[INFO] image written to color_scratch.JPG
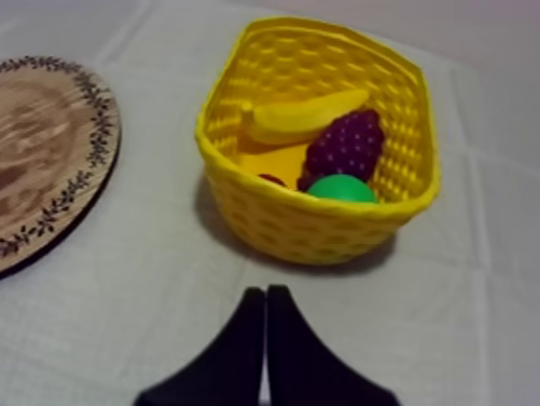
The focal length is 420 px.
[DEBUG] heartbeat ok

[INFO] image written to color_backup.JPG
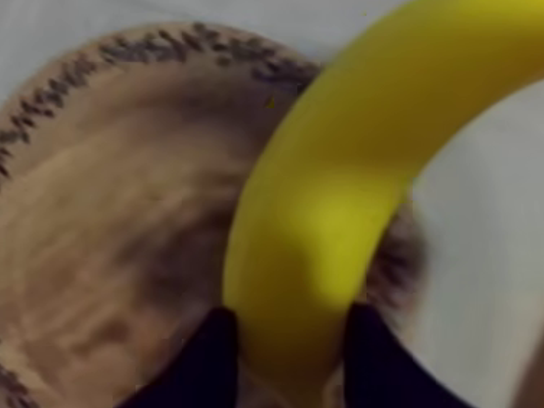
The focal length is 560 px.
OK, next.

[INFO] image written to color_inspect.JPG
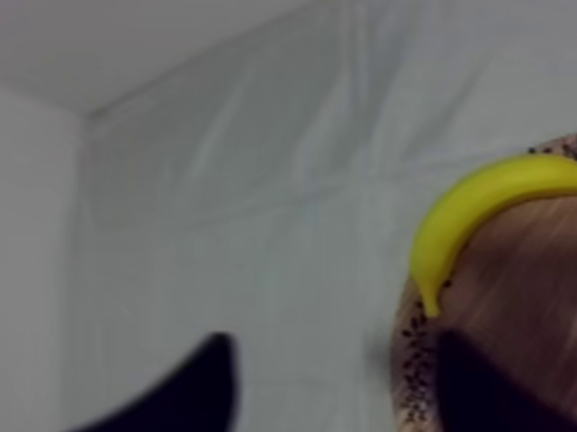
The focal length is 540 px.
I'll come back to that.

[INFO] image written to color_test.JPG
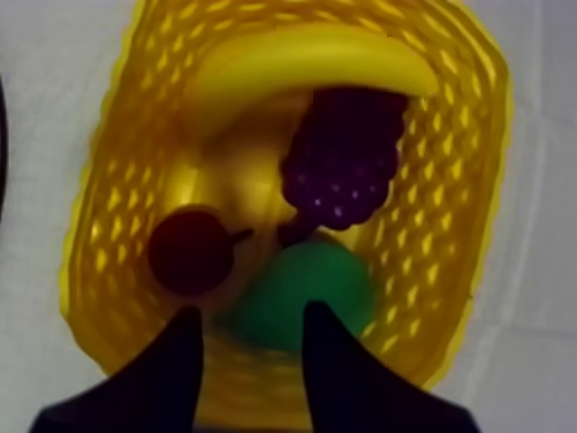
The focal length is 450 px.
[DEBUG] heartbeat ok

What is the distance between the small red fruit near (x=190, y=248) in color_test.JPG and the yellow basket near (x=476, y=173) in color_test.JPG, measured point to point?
15.8 cm

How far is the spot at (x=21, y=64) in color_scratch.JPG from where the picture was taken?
43.9 cm

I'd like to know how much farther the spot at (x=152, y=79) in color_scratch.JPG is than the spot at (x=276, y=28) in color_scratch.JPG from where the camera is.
8.5 cm

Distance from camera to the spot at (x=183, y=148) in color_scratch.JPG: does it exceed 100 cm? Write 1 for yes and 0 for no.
0

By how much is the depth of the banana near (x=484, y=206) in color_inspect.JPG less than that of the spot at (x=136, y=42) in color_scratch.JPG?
16.4 cm

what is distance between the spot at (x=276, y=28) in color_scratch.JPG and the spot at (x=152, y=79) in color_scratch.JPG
16.8 cm

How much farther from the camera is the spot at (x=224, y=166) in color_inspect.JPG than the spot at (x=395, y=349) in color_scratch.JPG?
23.9 cm

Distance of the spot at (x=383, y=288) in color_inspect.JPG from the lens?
40.5 cm

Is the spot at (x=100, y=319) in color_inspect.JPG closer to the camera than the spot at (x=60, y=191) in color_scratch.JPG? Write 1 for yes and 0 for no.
0

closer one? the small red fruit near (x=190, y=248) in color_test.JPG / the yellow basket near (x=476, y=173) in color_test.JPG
The yellow basket

